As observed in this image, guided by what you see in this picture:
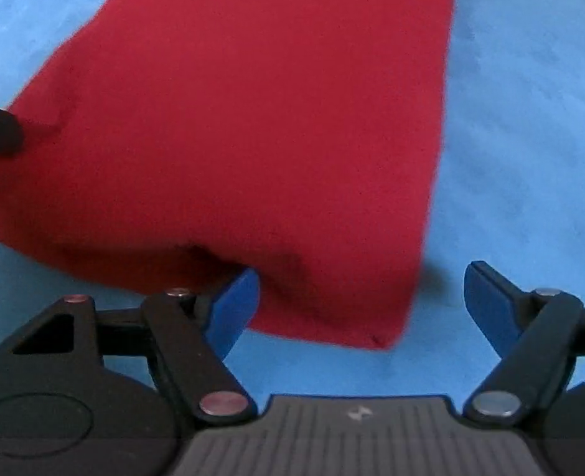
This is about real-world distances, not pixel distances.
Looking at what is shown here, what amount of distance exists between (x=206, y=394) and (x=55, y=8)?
0.358 meters

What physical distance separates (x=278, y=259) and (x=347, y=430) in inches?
3.55

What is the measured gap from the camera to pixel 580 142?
0.569 ft

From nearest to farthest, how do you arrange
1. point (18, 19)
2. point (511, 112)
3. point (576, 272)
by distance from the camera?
point (576, 272) → point (511, 112) → point (18, 19)

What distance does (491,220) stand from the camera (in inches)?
6.21

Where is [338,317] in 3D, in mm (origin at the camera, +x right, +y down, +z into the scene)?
(14, 25, 144)

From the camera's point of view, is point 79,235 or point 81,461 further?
point 79,235

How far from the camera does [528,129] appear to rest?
18.1 centimetres

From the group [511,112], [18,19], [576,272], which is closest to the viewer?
[576,272]

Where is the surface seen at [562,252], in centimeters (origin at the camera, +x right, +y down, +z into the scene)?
(9.6, 0.8, 14.6)

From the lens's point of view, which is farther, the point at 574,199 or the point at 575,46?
the point at 575,46

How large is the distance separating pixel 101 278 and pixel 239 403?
0.119 m

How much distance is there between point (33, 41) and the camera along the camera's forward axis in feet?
0.905

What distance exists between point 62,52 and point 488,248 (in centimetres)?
23.3

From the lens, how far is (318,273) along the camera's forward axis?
145 mm

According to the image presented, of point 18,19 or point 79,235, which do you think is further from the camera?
point 18,19

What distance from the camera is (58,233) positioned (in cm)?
17.1

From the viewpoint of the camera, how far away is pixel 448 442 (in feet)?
0.178

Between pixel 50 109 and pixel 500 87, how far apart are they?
0.222 meters

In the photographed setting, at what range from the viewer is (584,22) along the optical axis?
233 millimetres

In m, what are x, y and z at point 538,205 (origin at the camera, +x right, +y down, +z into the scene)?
(0.093, -0.011, 0.158)

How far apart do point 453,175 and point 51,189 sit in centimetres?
16.5

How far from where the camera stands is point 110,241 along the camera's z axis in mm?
164
